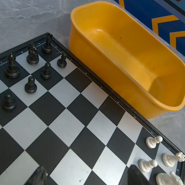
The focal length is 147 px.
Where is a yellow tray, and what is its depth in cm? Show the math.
Position in the image: (109, 68)
Endpoints: (73, 9), (183, 106)
Size in the image = sqrt((183 - 73)^2 + (106 - 9)^2) = 147 px
Real size ≈ 24.2 cm
Depth = focal length * real size / size in the image = 147 * 24.2 / 147 = 24.2 cm
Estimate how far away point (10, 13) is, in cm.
29.9
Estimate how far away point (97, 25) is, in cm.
35.7
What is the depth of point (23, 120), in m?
0.18
